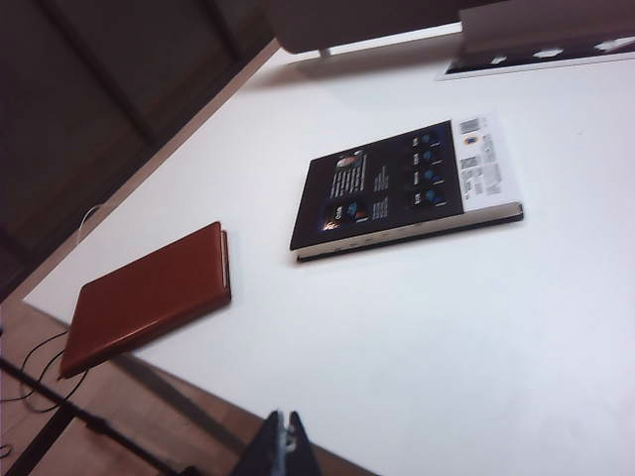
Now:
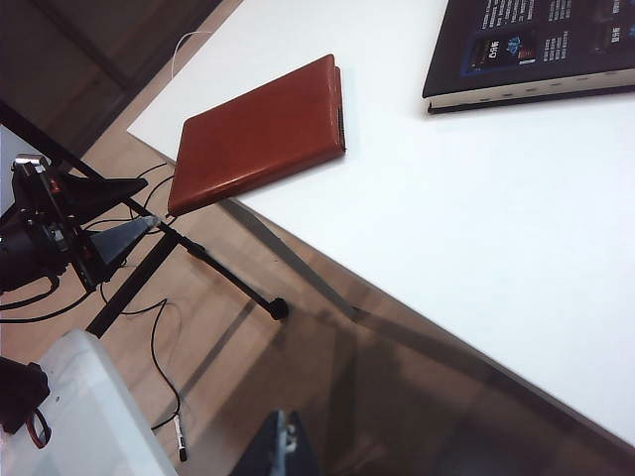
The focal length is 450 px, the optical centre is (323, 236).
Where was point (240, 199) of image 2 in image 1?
[135, 354]
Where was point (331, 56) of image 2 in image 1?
[218, 222]
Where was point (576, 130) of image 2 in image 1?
[402, 267]
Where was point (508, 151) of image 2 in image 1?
[357, 286]
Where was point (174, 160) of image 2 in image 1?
[70, 324]
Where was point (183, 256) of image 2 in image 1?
[80, 433]
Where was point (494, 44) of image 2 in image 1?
[339, 208]
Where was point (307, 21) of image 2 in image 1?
[199, 195]
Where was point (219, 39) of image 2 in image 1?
[121, 212]
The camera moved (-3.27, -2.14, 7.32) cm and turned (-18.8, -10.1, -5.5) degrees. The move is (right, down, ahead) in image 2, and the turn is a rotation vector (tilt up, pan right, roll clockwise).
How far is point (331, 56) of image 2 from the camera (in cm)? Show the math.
In image 1: (218, 222)
Lens distortion: small
With the camera's turn undone = (218, 222) rotated by (18.8, 10.1, 5.5) degrees = (305, 62)
Parallax in x = 305 − 331 = -26 px
Pixels from centre = 305 − 323 = -18 px
Depth = (focal length × move right − pixels from centre × move ahead) / parallax = (450 × (-3.27) − (-18) × 7.32) / (-26) = (-1471.5 − (-131.76)) / (-26) = -1339.74 / (-26) = 51.5 cm
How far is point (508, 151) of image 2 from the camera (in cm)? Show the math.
In image 1: (357, 286)
Lens distortion: small
With the camera's turn undone = (357, 286) rotated by (18.8, 10.1, 5.5) degrees = (443, 143)
Parallax in x = 443 − 508 = -65 px
Pixels from centre = 443 − 323 = 120 px
Depth = (focal length × move right − pixels from centre × move ahead) / parallax = (450 × (-3.27) − 120 × 7.32) / (-65) = (-1471.5 − 878.4) / (-65) = -2349.9 / (-65) = 36.2 cm
